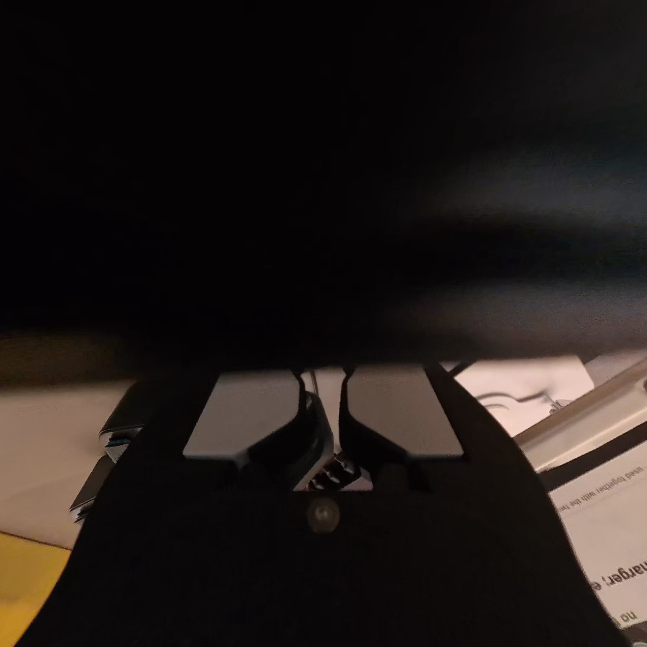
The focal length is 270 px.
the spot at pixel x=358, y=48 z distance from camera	0.6 in.
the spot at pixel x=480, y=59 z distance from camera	0.7 in.
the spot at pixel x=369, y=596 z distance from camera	1.6 in.
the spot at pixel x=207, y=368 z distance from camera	1.7 in.
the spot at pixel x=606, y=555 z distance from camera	5.4 in.
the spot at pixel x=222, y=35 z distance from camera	0.6 in.
